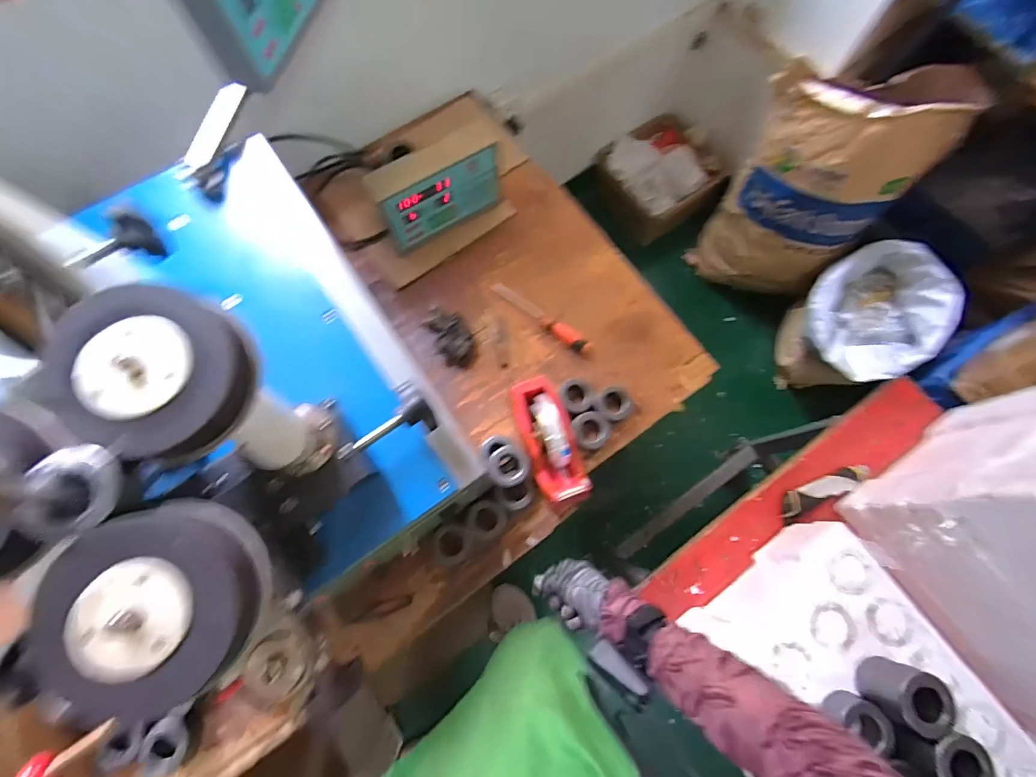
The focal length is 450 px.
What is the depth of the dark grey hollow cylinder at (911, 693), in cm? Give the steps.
Endpoints: (856, 668), (955, 720)
Actual span ≈ 12.7 cm
Span in pixels = √((955 − 856)² + (720 − 668)²) = 112 px
Distance = focal length × actual span / span in pixels = 450 × 12.7 / 112 = 51.0 cm
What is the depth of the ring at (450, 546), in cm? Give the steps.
Endpoints: (451, 522), (451, 565)
Actual span ≈ 6.7 cm
Span in pixels = 565 − 522 = 43 px
Distance = focal length × actual span / span in pixels = 450 × 6.7 / 43 = 70.1 cm
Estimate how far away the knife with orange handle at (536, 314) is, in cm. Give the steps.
Endpoints: (494, 283), (589, 351)
Actual span ≈ 20.8 cm
Span in pixels = √((589 − 494)² + (351 − 283)²) = 117 px
Distance = focal length × actual span / span in pixels = 450 × 20.8 / 117 = 80.0 cm
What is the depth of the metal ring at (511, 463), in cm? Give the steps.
Endpoints: (486, 465), (529, 465)
Actual span ≈ 6.8 cm
Span in pixels = 529 − 486 = 43 px
Distance = focal length × actual span / span in pixels = 450 × 6.8 / 43 = 71.2 cm
